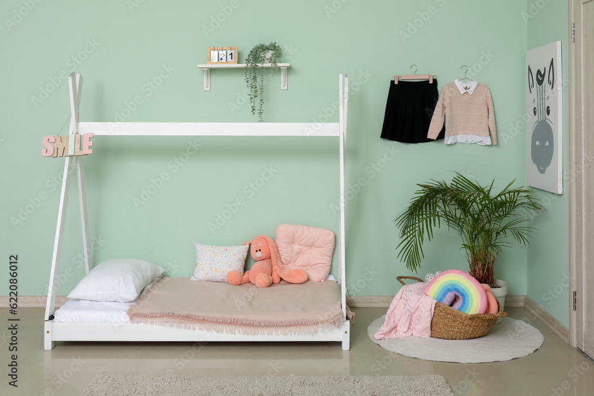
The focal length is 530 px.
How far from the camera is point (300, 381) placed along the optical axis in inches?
101

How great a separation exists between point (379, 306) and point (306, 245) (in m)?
0.69

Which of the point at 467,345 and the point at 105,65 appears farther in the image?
the point at 105,65

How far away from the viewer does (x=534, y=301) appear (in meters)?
3.61

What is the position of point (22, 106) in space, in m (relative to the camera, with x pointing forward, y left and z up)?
(3.70, 1.93, 0.64)

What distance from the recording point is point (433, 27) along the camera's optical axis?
3.64 m

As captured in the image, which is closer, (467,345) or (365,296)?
(467,345)

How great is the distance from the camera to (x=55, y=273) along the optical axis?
10.1 ft

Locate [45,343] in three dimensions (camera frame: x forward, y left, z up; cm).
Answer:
(298, 143, -83)

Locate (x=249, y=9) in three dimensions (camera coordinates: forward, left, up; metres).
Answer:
(3.64, 0.33, 1.31)

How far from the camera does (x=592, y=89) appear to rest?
2812 mm

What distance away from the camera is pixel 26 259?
12.4ft

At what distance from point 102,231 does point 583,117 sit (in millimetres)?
3174

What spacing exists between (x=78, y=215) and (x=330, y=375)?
7.21 ft

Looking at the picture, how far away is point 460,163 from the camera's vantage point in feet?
12.2

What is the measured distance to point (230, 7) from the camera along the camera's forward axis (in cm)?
364

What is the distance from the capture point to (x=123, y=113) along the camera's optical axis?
3.70m

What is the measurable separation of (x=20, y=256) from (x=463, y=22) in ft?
11.6

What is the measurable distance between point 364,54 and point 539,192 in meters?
1.50

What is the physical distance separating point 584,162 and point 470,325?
111 cm
